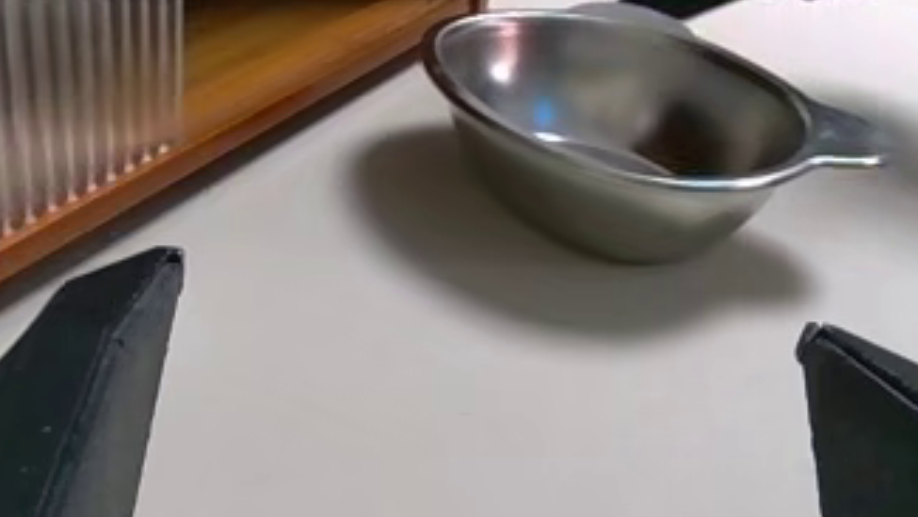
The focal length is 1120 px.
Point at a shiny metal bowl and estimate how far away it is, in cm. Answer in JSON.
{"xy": [625, 134], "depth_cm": 41.6}
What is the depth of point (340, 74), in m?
0.411
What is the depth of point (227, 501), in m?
0.240
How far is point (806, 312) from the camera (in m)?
0.339
